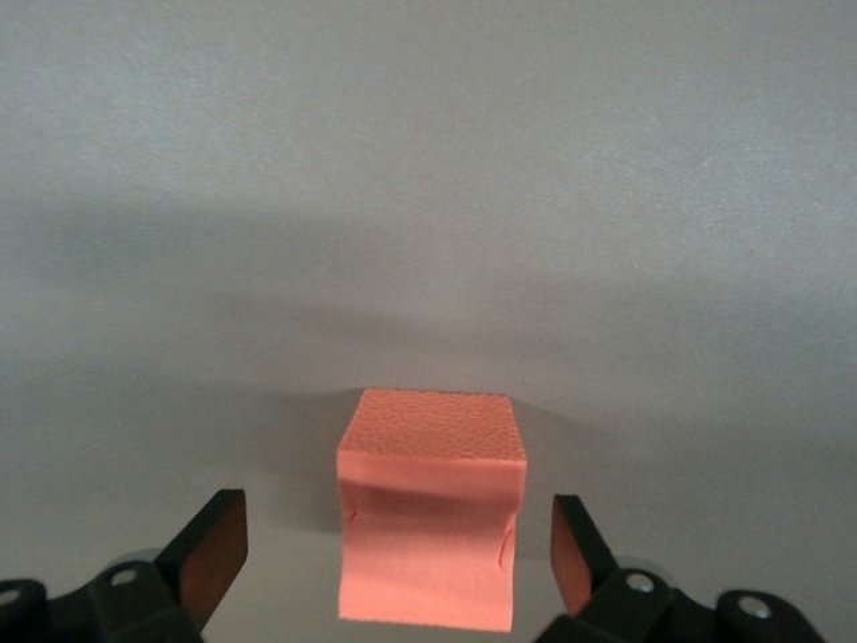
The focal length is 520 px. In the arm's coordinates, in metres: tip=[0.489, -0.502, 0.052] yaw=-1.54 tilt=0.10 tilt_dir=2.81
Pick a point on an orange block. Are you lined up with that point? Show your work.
Orange block: at (429, 515)
Spot straight below the gripper: (400, 523)
Error right in the picture ≈ 0.009 m
Error up in the picture ≈ 0.004 m
Picture right, in the arm's axes = (cos(yaw), sin(yaw)) = (cos(-1.54), sin(-1.54)) = (0.031, -1.000)
Picture up, in the arm's axes = (-sin(yaw), cos(yaw)) = (1.000, 0.031)
Move = error right * picture right + error up * picture up = 0.009 * (0.031, -1.000) + 0.004 * (1.000, 0.031) = (0.004, -0.009) m
Target = tip + move = (0.489, -0.502) + (0.004, -0.009) = (0.493, -0.511) m
Length of the move = sqrt(0.004^2 + (-0.009)^2) = 0.010 m
Lined up (within 0.02 m)? 0.010 < 0.02, so yes
